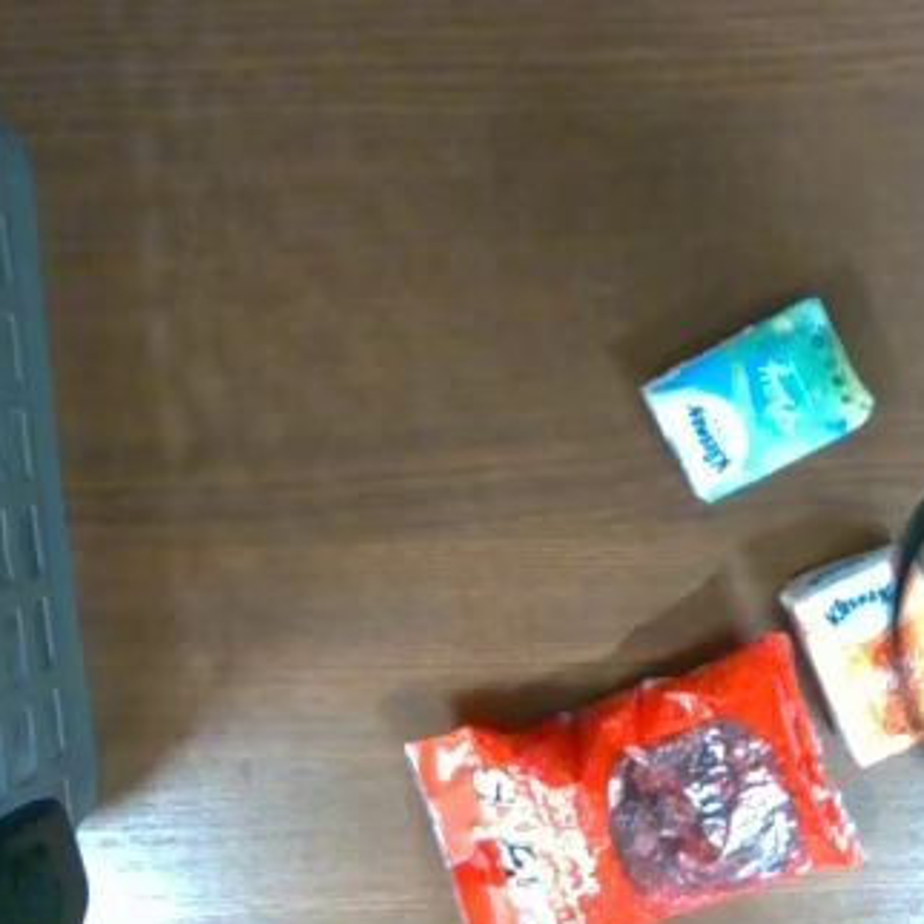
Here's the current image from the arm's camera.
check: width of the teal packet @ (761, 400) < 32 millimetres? No
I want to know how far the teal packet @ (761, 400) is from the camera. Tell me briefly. The distance from the camera to the teal packet @ (761, 400) is 35.8 centimetres.
